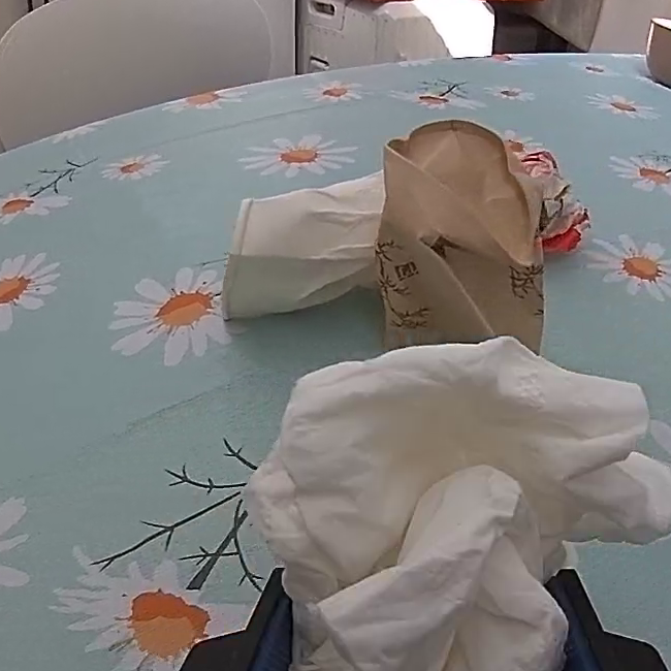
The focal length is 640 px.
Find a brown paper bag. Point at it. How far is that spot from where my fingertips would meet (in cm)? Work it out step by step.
Where the fingertips would meet: at (419, 593), depth: about 13.1 cm
Brown paper bag: at (454, 251), depth: about 16.0 cm
Ahead = object depth - fingertip depth = 16.0 - 13.1 = 2.9 cm
Right of the fingertips: about 0.9 cm
Down from the fingertips: about -8.0 cm
Straight-line distance = sqrt(ahead^2 + right^2 + down^2) = sqrt(2.9^2 + 0.9^2 + (-8.0)^2) = 8.6 cm
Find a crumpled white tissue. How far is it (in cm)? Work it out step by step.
Pixel: (444, 520)
Edges: (282, 420), (564, 647)
Size in the image = sqrt((564 - 282)^2 + (647 - 420)^2) = 362 px
Real size: about 5.7 cm
Depth = focal length * real size / size in the image = 640 * 5.7 / 362 = 10.1 cm
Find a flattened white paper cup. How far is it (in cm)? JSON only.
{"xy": [299, 251], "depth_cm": 20.2}
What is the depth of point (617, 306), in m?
0.265
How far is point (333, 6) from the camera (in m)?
1.014
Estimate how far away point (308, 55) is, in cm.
115.3
